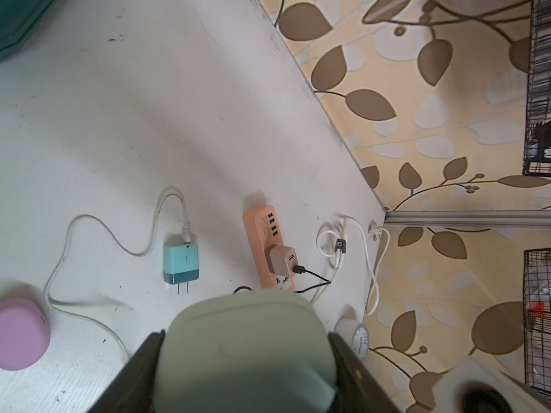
Taking depth into account, the surface at (x=369, y=294) and the surface at (x=167, y=172) are 65.2 cm apart.
The depth of the surface at (x=491, y=154) is 59.5 cm.
From the surface at (x=481, y=180) to the surface at (x=340, y=257) it is 38.6 cm.
Straight-line distance, the surface at (x=237, y=282) to the surface at (x=511, y=241): 71.9 cm.
Between the surface at (x=369, y=294) and the surface at (x=237, y=282), the one lying at greater depth is the surface at (x=369, y=294).
From the viewpoint of this photo, the surface at (x=340, y=257) is 59.2 cm away.
